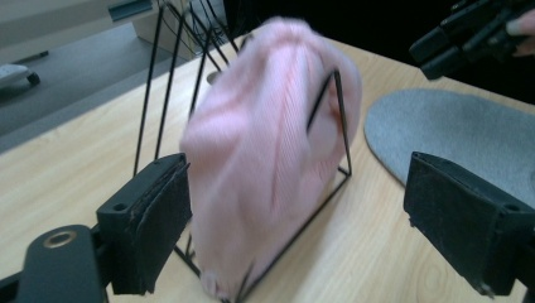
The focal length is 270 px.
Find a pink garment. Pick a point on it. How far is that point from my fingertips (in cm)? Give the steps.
Where the fingertips would meet: pixel (291, 169), depth: about 11.4 cm
Pink garment: pixel (263, 168), depth: about 12.2 cm
Ahead = object depth - fingertip depth = 12.2 - 11.4 = 0.8 cm
Right of the fingertips: about -1.2 cm
Down from the fingertips: about 0.0 cm
Straight-line distance = sqrt(ahead^2 + right^2 + down^2) = sqrt(0.8^2 + (-1.2)^2 + 0.0^2) = 1.4 cm
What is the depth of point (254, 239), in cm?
14.8
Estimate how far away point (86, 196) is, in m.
0.30
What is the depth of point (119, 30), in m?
1.93
